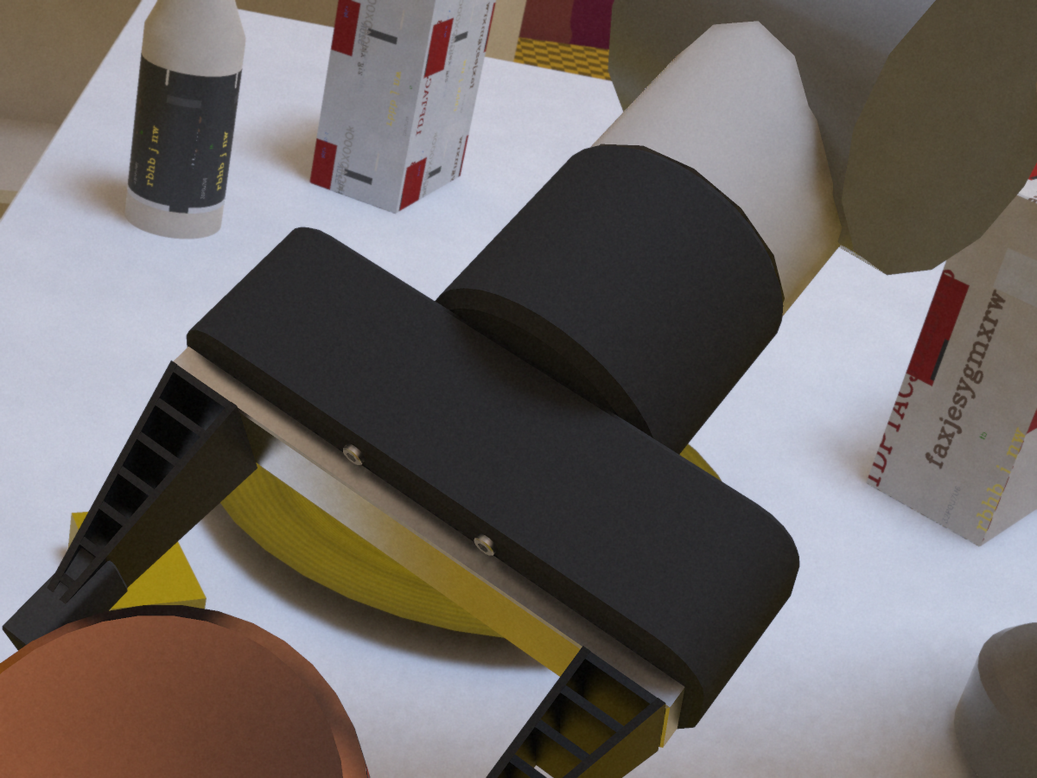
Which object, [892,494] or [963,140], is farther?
[892,494]

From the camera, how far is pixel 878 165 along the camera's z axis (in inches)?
14.05

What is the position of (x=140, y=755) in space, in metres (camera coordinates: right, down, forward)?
(-0.068, 0.066, 0.288)

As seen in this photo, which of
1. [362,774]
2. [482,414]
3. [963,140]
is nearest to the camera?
[362,774]

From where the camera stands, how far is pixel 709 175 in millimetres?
342

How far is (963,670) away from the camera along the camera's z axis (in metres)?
0.642

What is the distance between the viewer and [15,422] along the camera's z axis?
657 millimetres

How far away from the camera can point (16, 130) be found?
192.1cm

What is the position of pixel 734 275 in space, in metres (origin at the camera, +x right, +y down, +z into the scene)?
(0.046, -0.024, 0.337)

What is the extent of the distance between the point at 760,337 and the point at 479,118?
2.677ft

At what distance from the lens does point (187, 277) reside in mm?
811

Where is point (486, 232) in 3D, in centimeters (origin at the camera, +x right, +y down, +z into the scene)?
(-1.9, -9.3, 95.0)

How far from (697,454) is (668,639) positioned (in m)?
0.434

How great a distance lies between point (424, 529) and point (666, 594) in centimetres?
5.1

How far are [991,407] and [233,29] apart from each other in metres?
0.419

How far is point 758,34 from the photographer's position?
363 mm

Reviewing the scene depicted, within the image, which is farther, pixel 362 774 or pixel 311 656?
pixel 311 656

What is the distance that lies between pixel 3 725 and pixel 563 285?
13.6 centimetres

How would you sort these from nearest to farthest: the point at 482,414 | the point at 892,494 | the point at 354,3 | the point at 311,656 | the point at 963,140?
the point at 482,414 < the point at 963,140 < the point at 311,656 < the point at 892,494 < the point at 354,3

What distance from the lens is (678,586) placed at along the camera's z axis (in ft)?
0.989

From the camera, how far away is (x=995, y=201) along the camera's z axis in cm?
39.3

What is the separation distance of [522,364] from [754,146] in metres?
0.072
